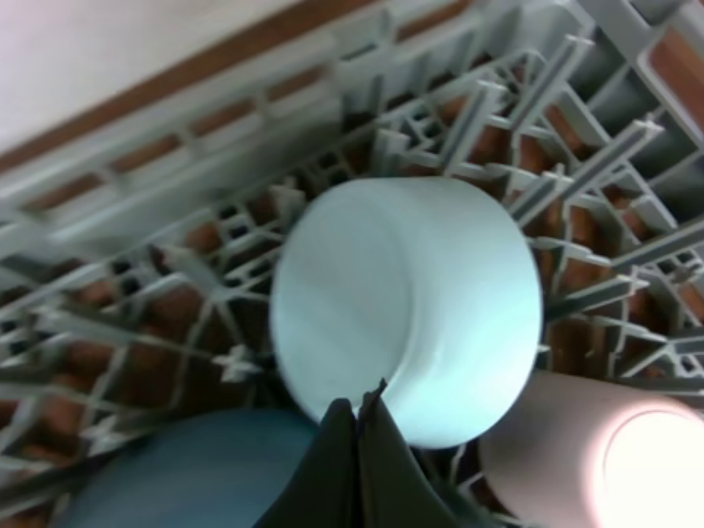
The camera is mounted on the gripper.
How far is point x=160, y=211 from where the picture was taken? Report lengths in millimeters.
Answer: Around 256 mm.
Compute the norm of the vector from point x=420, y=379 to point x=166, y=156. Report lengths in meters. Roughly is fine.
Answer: roughly 0.16 m
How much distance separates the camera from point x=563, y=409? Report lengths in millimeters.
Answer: I'd say 190 mm.
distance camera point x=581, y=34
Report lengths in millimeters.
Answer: Close to 272 mm.
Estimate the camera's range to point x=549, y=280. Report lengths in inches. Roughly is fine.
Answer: That's 11 in.
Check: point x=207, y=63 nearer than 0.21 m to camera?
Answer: No
